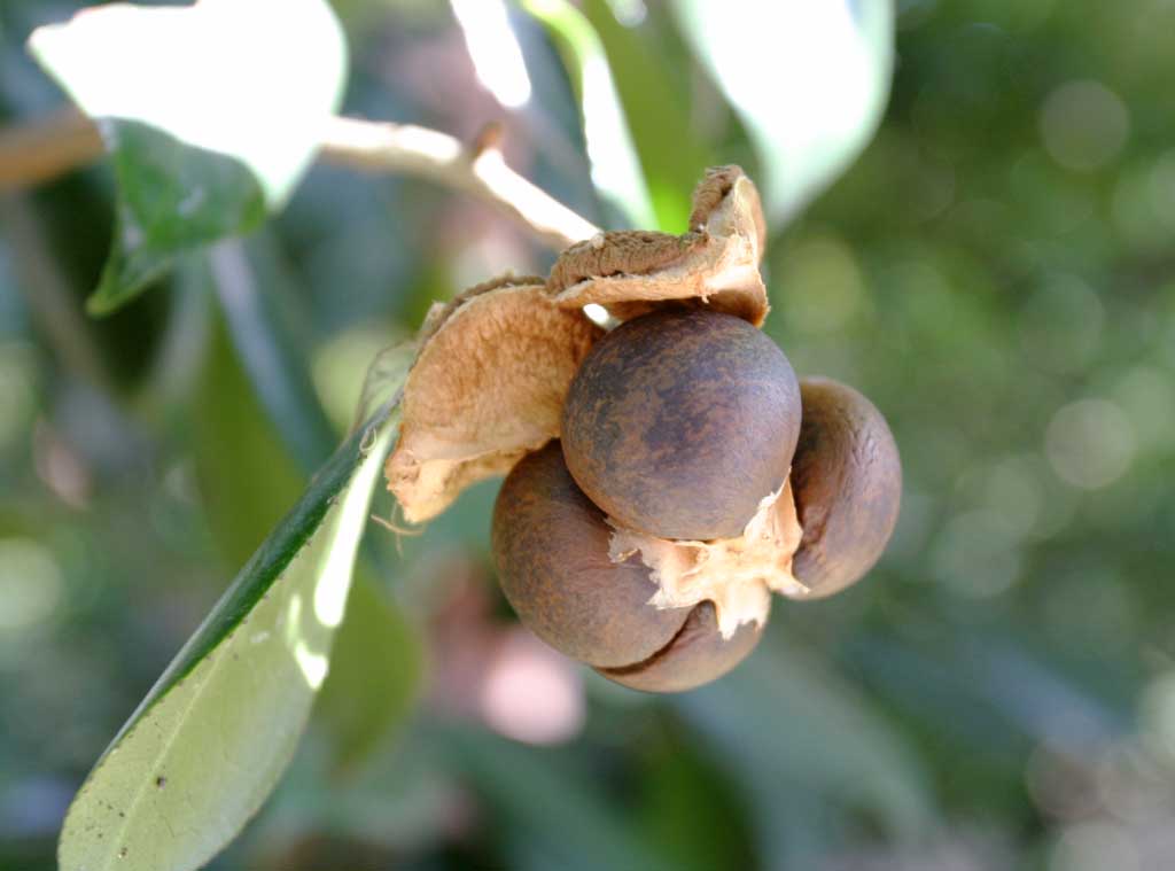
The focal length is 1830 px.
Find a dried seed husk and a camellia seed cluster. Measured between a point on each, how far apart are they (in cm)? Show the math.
Dried seed husk: pixel (483, 389), depth ≈ 12.6 cm
Camellia seed cluster: pixel (646, 449), depth ≈ 11.6 cm
Difference across the image ≈ 1.2 cm
Depth difference = 12.6 − 11.6 = 1.0 cm
Distance = √(difference across the image² + depth difference²) = √(1.2² + 1.0²) = 1.6 cm
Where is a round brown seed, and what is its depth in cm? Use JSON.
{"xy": [683, 425], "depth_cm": 11.6}
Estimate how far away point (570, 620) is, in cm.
12.2
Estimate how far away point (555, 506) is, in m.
0.123
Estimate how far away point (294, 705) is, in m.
0.124
